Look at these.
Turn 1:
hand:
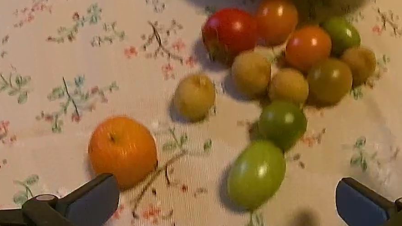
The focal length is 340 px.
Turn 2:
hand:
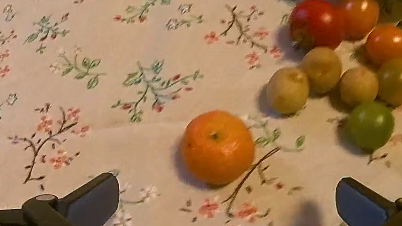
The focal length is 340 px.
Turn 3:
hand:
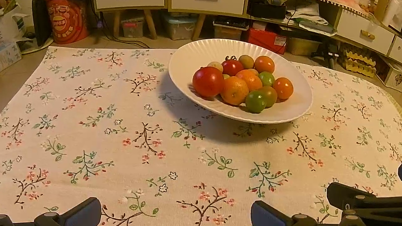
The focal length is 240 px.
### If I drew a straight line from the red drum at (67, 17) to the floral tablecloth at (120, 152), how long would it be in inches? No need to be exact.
Just about 48 in.

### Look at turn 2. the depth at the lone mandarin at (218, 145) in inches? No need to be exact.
The lone mandarin at (218, 145) sits about 6 in away.

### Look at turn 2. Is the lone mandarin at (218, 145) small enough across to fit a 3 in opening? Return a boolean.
true

